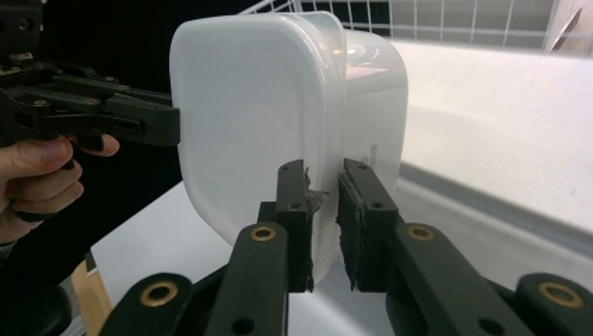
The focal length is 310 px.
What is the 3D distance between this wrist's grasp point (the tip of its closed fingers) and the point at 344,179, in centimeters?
1.9

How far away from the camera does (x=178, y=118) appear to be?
193 millimetres

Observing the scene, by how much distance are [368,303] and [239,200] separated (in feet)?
0.712

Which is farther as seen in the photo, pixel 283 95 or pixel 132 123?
pixel 132 123

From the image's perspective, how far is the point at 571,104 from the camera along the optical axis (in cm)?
44.2

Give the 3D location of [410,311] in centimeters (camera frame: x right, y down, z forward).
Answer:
(2.4, 3.0, 6.3)

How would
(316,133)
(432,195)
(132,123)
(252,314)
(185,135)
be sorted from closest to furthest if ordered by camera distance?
1. (252,314)
2. (316,133)
3. (132,123)
4. (185,135)
5. (432,195)

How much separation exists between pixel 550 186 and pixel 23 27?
52.1 centimetres

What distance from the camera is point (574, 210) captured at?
0.332 m

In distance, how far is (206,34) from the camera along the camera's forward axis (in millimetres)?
157

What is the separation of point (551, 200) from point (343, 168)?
0.365 metres

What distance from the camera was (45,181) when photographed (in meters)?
0.210

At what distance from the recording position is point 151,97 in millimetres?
205

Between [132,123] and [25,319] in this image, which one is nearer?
[132,123]

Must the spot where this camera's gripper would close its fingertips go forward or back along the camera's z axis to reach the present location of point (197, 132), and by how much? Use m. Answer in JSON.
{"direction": "forward", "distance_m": 0.078}

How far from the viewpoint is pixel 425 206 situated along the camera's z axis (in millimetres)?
370

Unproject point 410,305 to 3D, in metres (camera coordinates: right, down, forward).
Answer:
(0.024, 0.029, 0.063)

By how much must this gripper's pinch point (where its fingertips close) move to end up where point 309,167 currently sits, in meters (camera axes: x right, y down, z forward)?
(-0.003, -0.007, 0.005)

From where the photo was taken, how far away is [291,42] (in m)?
0.104

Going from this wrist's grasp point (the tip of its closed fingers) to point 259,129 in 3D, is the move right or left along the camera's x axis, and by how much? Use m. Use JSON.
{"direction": "left", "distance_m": 0.027}

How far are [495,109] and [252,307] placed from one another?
1.785ft

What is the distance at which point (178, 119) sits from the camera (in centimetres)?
19.3

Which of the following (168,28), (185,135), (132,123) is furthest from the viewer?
(168,28)

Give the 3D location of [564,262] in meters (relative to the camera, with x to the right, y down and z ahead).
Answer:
(0.254, 0.090, 0.286)

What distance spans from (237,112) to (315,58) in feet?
0.246

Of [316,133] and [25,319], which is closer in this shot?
[316,133]

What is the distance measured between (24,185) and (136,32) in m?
0.928
